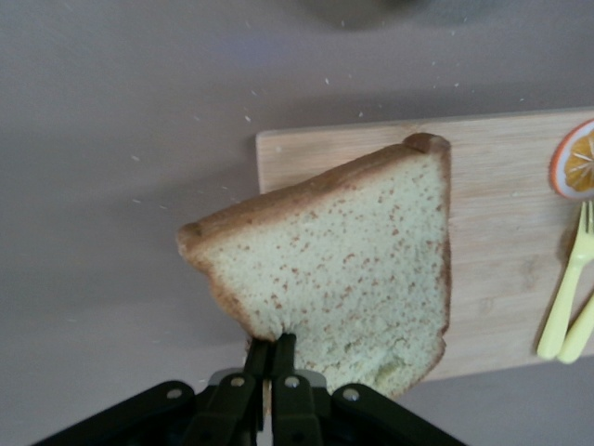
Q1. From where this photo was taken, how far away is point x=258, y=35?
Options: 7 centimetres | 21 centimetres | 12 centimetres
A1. 21 centimetres

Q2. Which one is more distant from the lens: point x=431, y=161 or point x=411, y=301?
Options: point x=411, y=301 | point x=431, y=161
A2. point x=411, y=301

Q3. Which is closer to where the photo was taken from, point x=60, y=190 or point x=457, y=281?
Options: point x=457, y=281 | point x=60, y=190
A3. point x=60, y=190

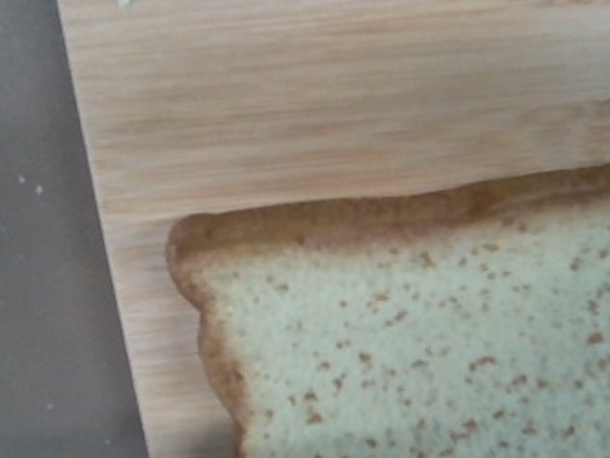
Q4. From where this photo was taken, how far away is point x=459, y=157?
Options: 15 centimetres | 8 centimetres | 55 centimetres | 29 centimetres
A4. 15 centimetres

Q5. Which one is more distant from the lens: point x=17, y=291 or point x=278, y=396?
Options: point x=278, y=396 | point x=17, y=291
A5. point x=17, y=291

